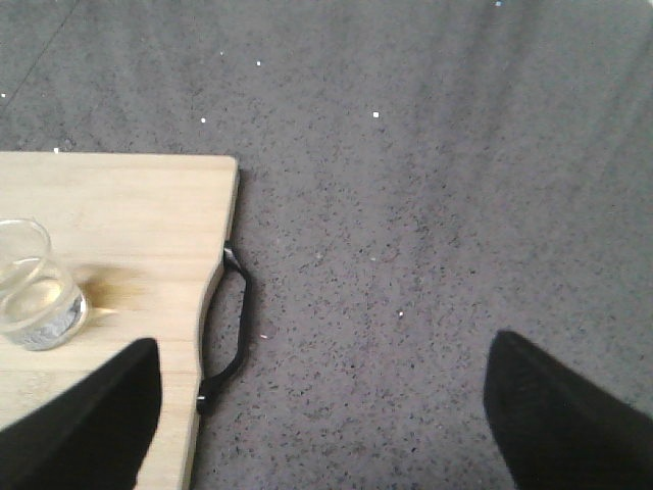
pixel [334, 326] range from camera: 32 centimetres
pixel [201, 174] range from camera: 37 centimetres
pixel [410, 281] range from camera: 34 centimetres
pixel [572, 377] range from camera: 9 centimetres
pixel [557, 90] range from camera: 48 centimetres
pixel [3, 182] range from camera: 36 centimetres
